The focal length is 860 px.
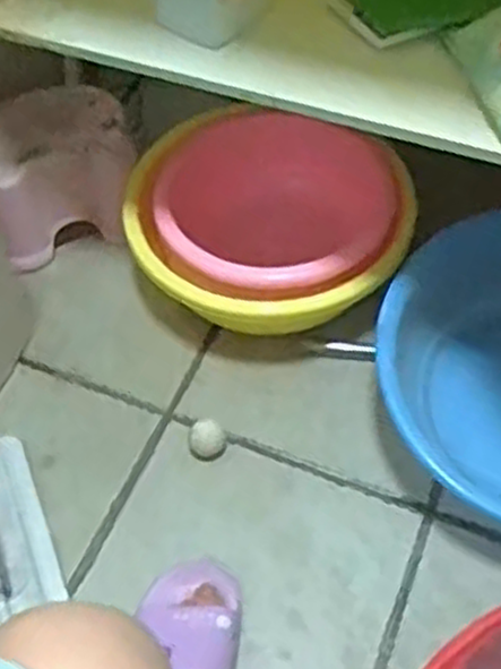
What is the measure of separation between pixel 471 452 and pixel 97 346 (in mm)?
447

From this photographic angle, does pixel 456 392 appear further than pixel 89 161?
No

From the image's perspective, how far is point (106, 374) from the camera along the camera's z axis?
101.1 cm

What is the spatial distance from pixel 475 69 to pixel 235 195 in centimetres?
49.8

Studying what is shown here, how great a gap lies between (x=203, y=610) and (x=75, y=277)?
0.47 meters

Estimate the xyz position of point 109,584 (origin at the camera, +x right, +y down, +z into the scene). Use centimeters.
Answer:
(-13.9, 24.6, 86.5)

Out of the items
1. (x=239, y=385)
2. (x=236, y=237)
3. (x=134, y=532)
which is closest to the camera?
(x=134, y=532)

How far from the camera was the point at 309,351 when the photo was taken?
3.355 ft

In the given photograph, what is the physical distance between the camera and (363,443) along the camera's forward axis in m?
0.95

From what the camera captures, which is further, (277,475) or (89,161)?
(89,161)

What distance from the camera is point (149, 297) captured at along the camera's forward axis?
1071 mm

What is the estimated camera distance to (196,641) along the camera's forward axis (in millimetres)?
761

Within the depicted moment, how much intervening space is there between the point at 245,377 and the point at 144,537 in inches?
8.56

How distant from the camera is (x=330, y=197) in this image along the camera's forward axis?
1.21m

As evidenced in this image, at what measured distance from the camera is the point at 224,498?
0.93m

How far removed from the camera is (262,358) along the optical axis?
1018 millimetres

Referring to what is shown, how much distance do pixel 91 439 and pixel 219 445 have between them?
0.482 feet

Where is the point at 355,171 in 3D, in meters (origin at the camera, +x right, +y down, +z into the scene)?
(0.147, -0.227, 1.198)

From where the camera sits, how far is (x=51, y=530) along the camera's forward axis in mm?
889

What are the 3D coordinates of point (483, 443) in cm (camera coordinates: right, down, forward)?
(24.1, 11.2, 89.8)

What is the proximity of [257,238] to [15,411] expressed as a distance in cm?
41.7

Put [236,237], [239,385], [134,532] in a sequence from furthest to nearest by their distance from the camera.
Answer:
[236,237]
[239,385]
[134,532]

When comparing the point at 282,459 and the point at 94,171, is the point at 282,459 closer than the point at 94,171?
Yes
